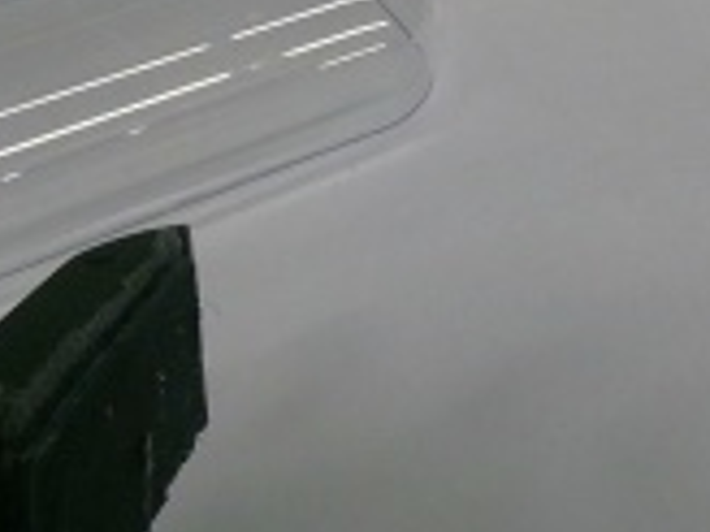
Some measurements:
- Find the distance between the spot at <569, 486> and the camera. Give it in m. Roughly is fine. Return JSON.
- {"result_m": 0.16}
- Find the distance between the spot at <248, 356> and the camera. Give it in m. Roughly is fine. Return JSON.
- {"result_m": 0.18}
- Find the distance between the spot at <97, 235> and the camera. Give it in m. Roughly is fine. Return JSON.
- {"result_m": 0.20}
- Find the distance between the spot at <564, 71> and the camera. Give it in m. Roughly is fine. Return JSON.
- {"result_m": 0.22}
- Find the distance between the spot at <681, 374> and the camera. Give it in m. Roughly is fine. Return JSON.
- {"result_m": 0.17}
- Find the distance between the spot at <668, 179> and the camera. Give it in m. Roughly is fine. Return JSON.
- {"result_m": 0.20}
